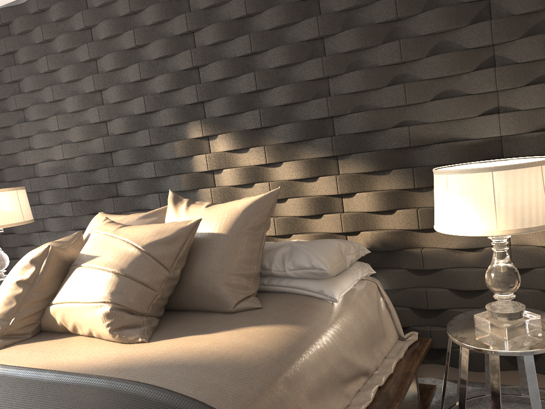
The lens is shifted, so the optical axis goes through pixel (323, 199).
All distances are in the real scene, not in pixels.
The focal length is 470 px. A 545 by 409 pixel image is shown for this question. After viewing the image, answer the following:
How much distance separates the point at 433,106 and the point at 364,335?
3.51 feet

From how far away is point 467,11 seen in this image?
6.75ft

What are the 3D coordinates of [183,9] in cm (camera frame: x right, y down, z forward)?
(-80, -109, 269)

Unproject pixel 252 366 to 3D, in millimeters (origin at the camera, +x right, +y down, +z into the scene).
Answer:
(-223, 516, 1449)

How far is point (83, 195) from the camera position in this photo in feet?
10.5

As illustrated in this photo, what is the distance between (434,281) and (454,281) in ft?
0.35

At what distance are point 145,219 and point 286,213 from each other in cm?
73

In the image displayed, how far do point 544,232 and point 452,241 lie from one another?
39cm

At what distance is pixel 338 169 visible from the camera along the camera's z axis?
243 cm

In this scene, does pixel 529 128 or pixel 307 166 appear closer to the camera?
pixel 529 128

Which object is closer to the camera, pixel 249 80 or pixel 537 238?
pixel 537 238

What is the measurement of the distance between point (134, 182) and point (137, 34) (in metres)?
0.90

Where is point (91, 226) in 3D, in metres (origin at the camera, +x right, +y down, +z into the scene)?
(-1.18, 0.13, 2.39)

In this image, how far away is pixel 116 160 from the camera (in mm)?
3056

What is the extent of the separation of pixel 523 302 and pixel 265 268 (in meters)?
1.17

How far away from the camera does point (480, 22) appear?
6.64 ft

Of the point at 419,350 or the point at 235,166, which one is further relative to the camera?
the point at 235,166

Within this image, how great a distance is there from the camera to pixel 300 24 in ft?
7.83

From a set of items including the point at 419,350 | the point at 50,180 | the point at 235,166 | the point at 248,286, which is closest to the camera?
the point at 248,286

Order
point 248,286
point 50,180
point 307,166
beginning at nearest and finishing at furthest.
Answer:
point 248,286 → point 307,166 → point 50,180

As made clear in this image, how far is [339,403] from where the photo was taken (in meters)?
1.65

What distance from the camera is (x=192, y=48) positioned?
2.70m

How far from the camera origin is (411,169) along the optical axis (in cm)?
223
